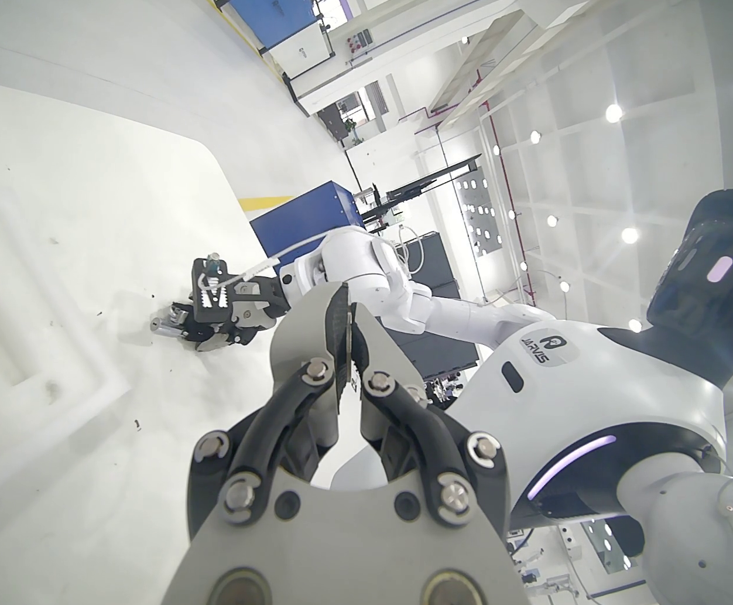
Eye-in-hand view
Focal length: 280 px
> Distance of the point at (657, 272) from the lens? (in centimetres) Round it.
401 centimetres.
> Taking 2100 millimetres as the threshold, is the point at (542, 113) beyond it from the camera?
Yes.
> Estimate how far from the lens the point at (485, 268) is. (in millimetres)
6757 millimetres.
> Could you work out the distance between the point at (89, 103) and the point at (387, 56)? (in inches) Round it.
188 inches.
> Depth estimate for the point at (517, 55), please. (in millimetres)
4500 millimetres.
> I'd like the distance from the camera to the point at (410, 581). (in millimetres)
48 millimetres.
